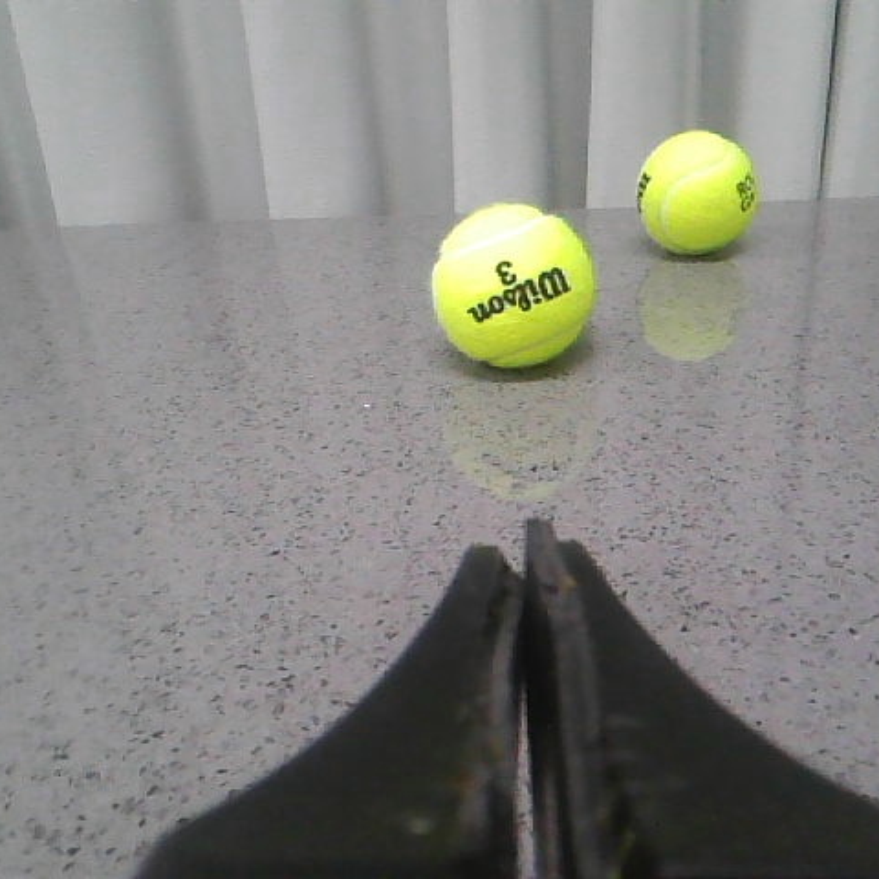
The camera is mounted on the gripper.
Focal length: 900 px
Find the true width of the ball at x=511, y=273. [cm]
Around 6.7 cm across.
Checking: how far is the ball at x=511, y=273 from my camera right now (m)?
The camera is 0.358 m from the ball at x=511, y=273.
